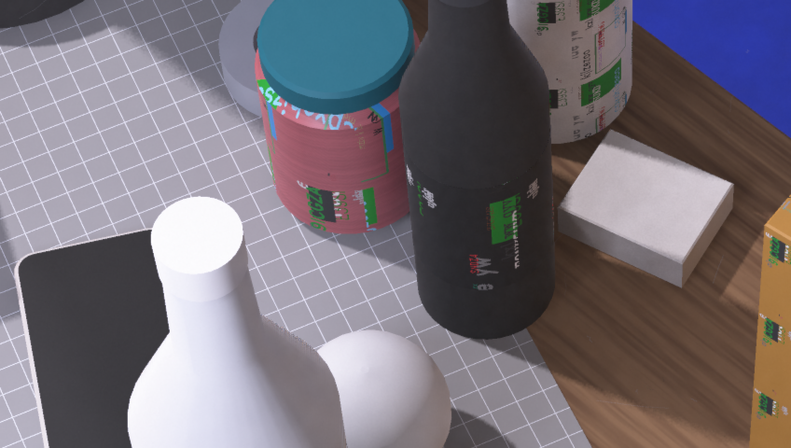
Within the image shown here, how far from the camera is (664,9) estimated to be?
8.229 ft

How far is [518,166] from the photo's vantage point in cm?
123.5

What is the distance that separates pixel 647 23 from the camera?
2501 mm

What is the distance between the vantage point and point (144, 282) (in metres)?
1.352

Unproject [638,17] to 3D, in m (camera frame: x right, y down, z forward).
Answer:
(0.196, -0.166, 2.506)

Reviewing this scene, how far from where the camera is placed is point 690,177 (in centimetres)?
135.1

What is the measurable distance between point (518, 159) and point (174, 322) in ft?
0.774

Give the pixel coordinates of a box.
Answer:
(645,207)

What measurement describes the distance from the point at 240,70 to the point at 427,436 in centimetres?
22.5

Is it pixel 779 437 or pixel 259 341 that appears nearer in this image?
pixel 259 341

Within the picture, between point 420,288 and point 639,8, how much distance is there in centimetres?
120.4

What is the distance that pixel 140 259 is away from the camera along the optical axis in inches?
53.48

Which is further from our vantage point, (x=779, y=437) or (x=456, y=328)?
(x=456, y=328)

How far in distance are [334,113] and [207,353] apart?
266mm

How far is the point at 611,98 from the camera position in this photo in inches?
54.00

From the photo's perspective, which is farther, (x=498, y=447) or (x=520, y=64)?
(x=498, y=447)

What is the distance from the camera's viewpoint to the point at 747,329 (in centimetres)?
133.1

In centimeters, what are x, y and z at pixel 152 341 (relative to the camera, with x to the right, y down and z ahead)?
(-10.4, 5.0, 133.5)
